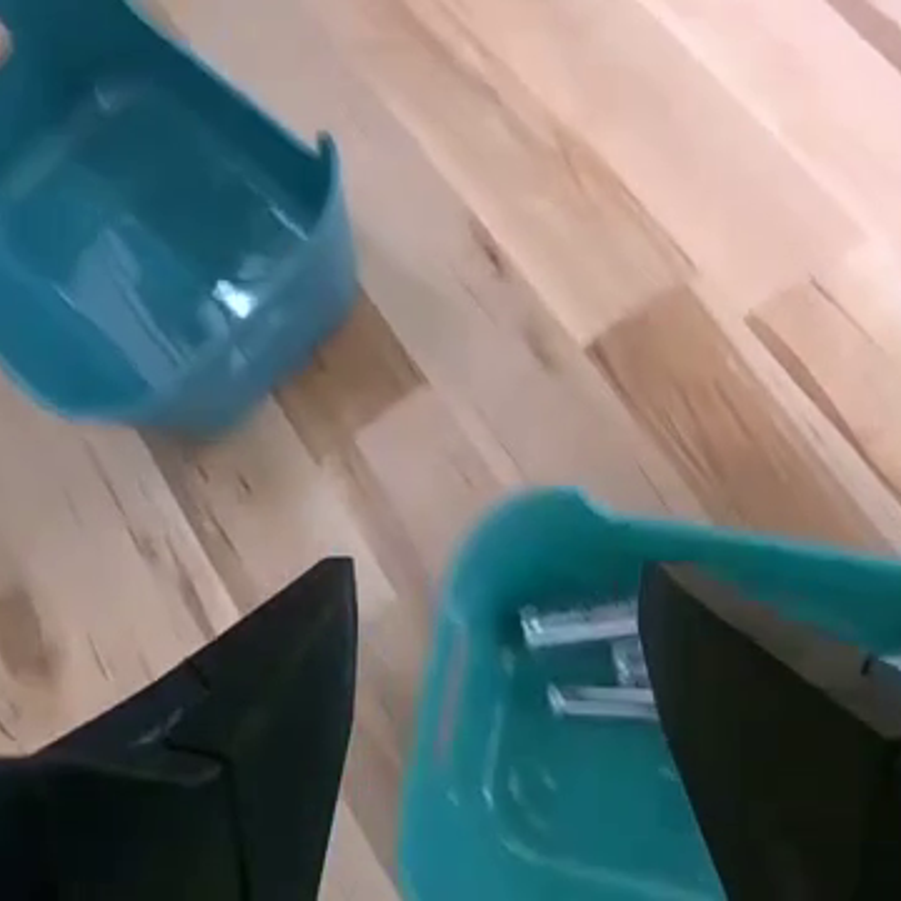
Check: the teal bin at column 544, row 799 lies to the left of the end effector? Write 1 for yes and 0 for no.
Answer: 0
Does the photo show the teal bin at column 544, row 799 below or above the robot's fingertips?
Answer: below
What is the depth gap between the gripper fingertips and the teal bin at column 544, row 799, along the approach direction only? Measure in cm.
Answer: about 7.5cm
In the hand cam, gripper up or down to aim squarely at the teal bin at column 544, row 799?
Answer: down
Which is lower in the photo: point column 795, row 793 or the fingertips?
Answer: point column 795, row 793
